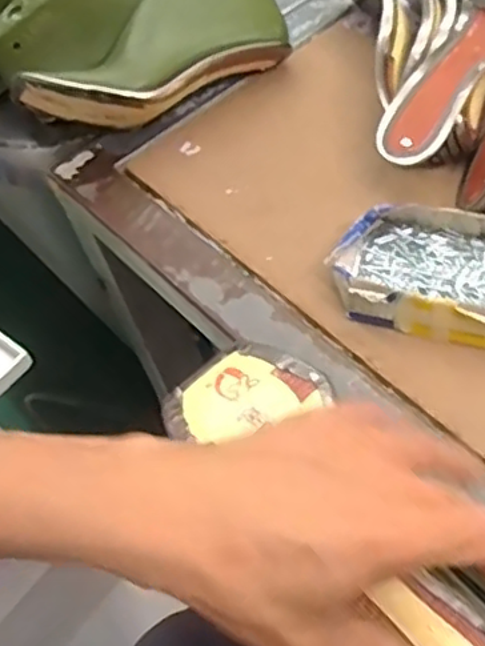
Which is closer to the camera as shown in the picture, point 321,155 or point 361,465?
point 361,465

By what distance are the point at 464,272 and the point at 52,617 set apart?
2.296ft

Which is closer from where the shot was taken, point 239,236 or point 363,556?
point 363,556

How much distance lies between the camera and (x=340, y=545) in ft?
0.870

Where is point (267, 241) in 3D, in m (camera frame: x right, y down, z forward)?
(0.018, -0.057, 0.526)

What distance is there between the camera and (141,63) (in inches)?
22.80

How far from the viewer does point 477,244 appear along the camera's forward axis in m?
0.487

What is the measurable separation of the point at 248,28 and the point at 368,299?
0.269 metres

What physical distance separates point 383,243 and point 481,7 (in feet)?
0.667

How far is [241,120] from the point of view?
59.8cm

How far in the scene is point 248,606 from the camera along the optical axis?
26.3 centimetres

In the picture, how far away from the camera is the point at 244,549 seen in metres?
0.263

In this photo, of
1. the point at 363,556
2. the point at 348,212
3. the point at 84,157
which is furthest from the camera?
the point at 84,157

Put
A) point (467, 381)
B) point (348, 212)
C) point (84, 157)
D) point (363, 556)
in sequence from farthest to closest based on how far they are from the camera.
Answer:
1. point (84, 157)
2. point (348, 212)
3. point (467, 381)
4. point (363, 556)

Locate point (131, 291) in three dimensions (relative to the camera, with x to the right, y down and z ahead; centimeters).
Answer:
(-9.1, -2.8, 64.5)

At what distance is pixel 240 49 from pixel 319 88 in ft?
0.226

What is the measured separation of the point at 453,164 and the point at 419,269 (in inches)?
4.33

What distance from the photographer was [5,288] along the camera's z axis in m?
1.659

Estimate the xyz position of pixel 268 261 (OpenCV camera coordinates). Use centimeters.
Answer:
(1.9, -4.2, 51.9)

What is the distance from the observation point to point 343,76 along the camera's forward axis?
604mm

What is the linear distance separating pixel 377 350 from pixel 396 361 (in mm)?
14

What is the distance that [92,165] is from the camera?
61.1cm

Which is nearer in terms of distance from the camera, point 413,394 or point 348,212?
point 413,394
